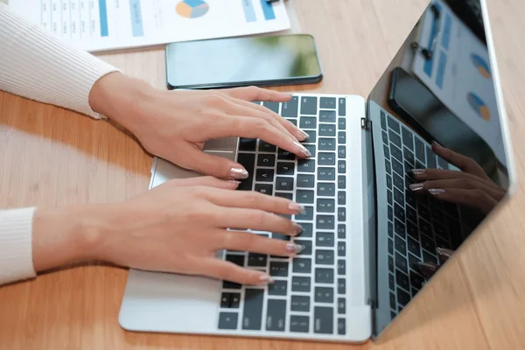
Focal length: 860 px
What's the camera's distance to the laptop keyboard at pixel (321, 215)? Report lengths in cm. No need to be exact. 92cm
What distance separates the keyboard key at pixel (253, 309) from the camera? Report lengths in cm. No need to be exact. 85cm
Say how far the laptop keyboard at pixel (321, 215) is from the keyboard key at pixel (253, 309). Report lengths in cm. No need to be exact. 14cm
